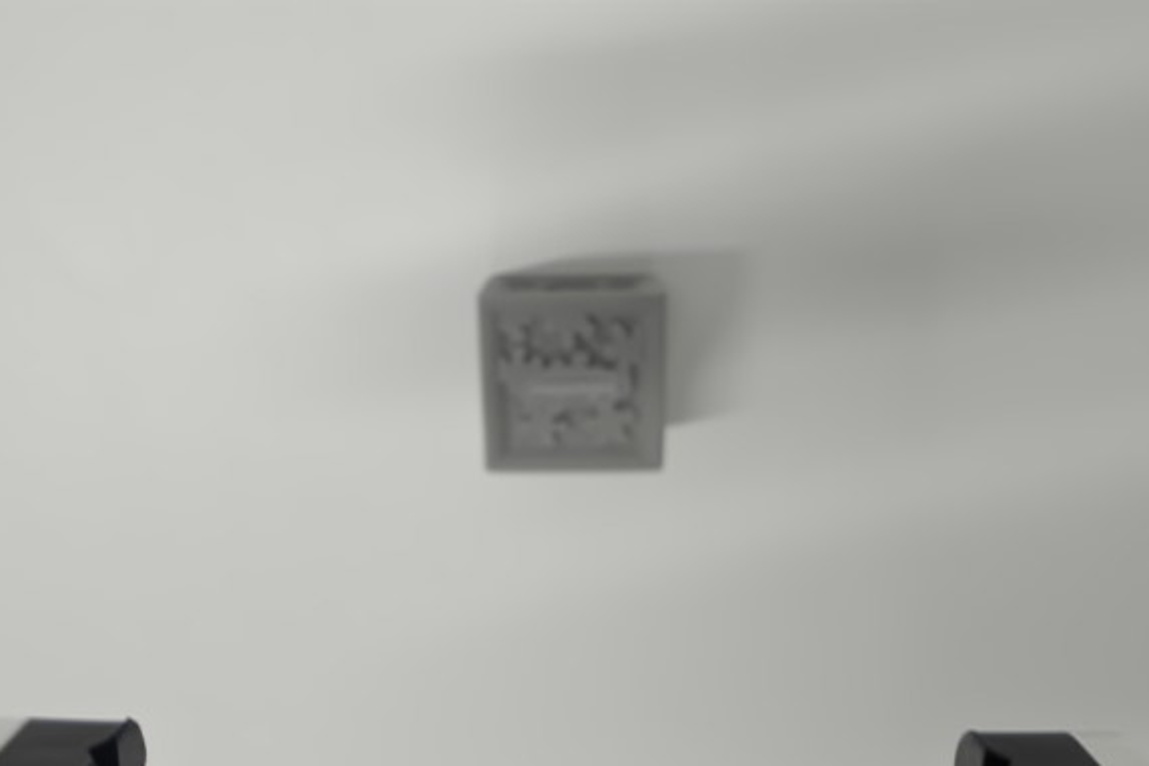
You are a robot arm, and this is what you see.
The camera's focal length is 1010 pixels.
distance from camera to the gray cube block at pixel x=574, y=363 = 29.9 cm
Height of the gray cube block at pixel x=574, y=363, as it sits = 5.4 cm
